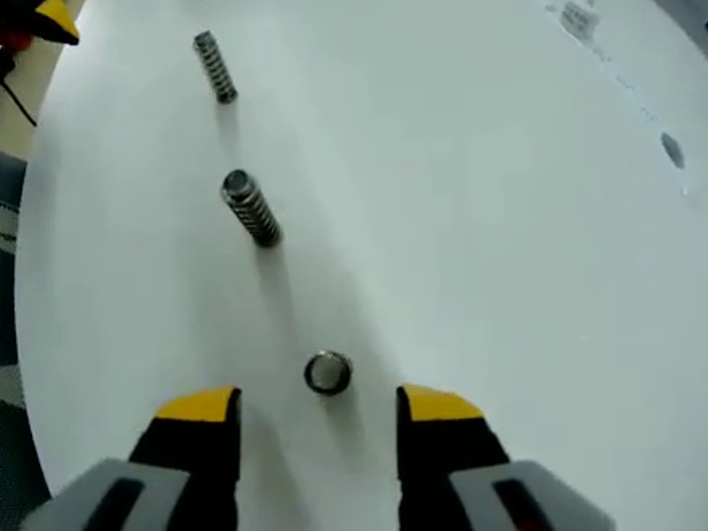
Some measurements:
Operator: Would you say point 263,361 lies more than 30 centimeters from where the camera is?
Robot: No
